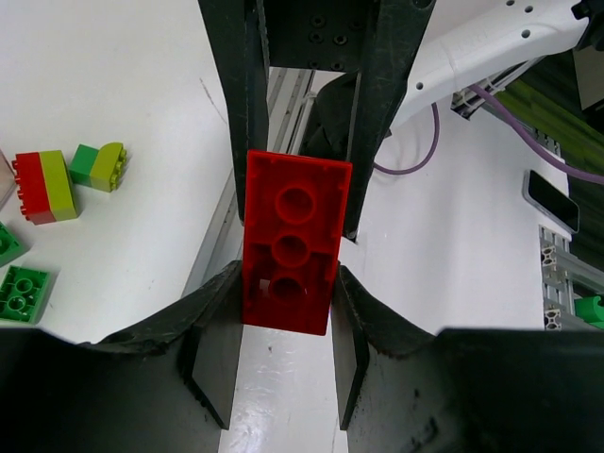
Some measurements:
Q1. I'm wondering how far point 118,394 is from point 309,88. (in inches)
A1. approx 23.3 inches

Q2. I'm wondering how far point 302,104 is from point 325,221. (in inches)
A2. approx 19.4 inches

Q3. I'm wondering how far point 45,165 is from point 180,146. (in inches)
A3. approx 5.8 inches

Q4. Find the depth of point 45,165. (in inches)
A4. It's 14.1 inches away.

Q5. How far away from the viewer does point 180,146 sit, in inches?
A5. Roughly 18.0 inches.

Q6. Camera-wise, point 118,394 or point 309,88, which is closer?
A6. point 118,394

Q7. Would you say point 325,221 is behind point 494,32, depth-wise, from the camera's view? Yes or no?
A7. no

